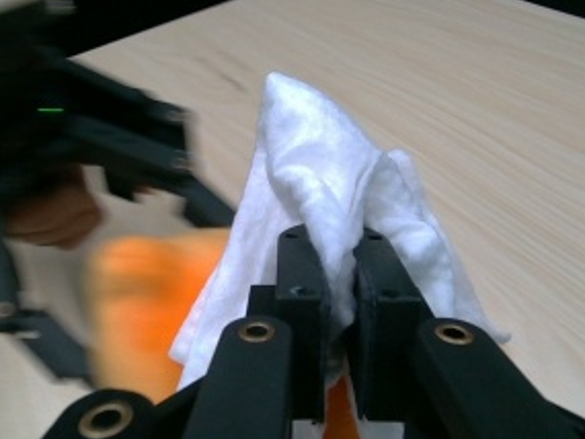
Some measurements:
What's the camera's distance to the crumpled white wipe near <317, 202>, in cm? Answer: 10 cm.
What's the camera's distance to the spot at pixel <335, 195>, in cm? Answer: 10 cm.
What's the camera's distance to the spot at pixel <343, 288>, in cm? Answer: 9 cm.
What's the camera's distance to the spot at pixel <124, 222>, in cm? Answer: 31 cm.
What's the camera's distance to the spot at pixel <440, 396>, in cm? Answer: 6 cm.
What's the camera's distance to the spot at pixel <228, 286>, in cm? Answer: 11 cm.
